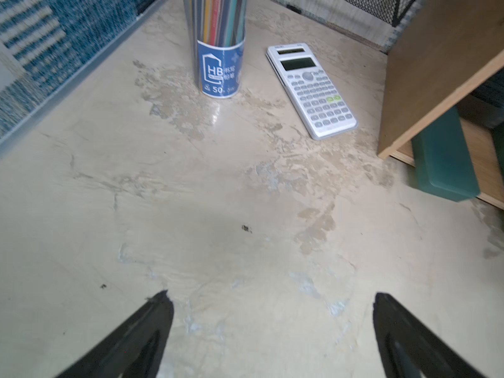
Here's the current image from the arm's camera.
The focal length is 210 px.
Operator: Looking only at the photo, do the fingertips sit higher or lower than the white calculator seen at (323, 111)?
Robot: Lower.
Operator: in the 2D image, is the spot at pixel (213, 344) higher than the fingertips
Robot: No.
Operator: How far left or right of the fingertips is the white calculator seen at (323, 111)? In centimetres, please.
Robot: 6.9 cm right.
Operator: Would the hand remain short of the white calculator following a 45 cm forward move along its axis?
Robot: No.
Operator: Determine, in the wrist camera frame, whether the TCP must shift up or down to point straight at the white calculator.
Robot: Up.
